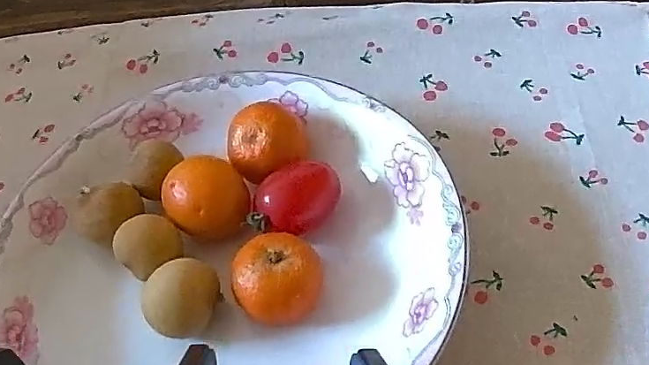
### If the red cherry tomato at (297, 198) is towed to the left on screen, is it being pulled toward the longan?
Yes

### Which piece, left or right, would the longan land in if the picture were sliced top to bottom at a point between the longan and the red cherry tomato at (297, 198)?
Left

